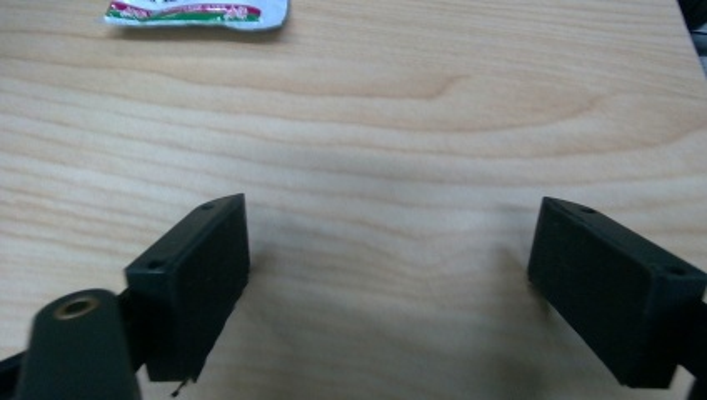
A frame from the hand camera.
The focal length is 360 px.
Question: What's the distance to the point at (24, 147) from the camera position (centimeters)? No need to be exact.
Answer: 12 cm

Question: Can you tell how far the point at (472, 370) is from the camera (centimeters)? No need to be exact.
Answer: 10 cm

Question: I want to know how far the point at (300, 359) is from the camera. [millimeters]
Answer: 99 mm

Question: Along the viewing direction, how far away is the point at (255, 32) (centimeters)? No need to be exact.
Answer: 15 cm

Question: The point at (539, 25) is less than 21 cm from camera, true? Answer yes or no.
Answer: yes

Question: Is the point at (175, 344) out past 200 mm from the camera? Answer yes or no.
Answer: no

